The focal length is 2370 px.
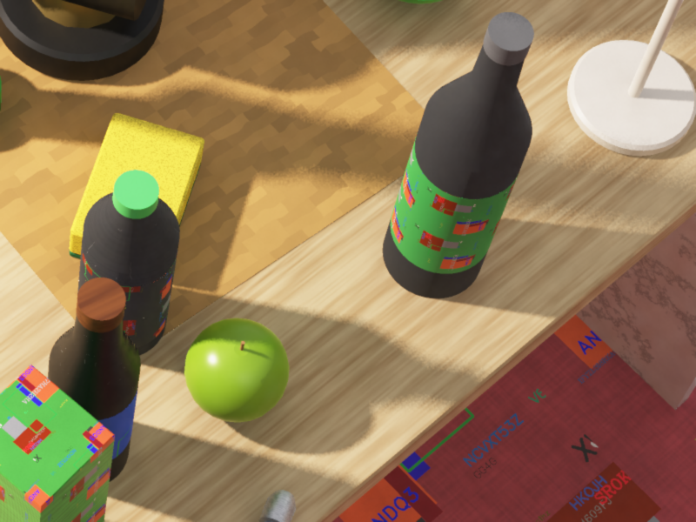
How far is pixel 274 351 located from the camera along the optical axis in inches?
65.31

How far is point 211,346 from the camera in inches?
65.05

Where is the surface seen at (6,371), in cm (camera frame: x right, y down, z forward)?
(-24.3, 7.9, 169.1)

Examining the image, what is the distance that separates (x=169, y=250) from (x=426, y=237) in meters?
0.20

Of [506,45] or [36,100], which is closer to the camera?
[506,45]

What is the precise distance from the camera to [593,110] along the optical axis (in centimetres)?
185.0

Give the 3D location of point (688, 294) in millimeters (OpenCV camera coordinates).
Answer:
(345, 34, 2405)

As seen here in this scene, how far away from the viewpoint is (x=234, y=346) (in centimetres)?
164.9

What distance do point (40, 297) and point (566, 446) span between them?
0.94m

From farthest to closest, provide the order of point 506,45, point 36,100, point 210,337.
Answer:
point 36,100 > point 210,337 > point 506,45

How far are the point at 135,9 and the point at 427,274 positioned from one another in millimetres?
289

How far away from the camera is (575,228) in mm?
1813

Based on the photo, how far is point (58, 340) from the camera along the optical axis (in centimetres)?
154.6

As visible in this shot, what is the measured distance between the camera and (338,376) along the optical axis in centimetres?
172.6

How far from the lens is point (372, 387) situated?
1725 millimetres

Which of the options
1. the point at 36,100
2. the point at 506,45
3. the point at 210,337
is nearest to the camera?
the point at 506,45

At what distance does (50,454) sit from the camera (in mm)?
1441

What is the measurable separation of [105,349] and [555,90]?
523 mm

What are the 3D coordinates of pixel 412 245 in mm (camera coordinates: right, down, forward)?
(47, -11, 1715)

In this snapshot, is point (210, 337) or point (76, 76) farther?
point (76, 76)

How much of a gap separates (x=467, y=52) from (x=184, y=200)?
0.28 metres

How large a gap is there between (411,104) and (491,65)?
31.1 centimetres

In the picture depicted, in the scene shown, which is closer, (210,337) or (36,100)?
(210,337)
